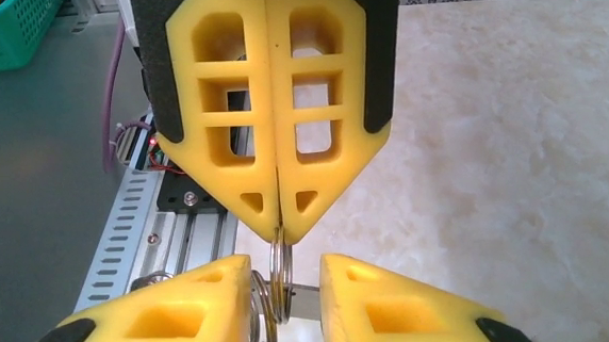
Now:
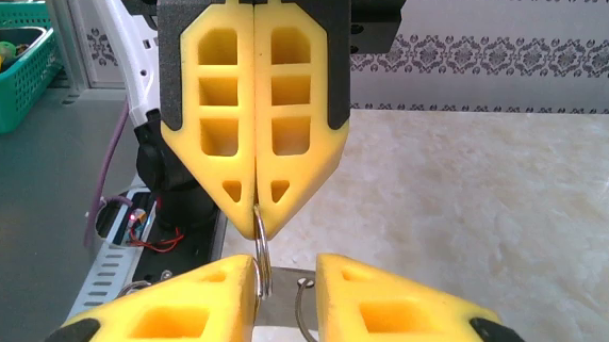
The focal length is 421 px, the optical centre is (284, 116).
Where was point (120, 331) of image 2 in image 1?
on the gripper
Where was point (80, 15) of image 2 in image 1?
out of view
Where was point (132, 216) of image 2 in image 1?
[152, 141]
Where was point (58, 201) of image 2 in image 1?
[78, 131]
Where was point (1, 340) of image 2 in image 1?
[41, 265]
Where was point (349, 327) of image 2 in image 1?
on the gripper
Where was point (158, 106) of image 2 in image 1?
hidden
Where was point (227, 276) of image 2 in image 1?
on the gripper
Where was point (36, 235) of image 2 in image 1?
[61, 166]
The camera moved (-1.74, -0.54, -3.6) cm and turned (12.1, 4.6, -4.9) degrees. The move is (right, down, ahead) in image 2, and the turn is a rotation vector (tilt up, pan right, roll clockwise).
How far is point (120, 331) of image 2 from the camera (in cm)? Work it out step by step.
In image 1: it moves with the camera, so can't triangulate
Estimated depth ≈ 6.1 cm
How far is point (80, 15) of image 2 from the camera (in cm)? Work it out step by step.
In image 1: out of view, so can't triangulate
Estimated depth ≈ 67.8 cm
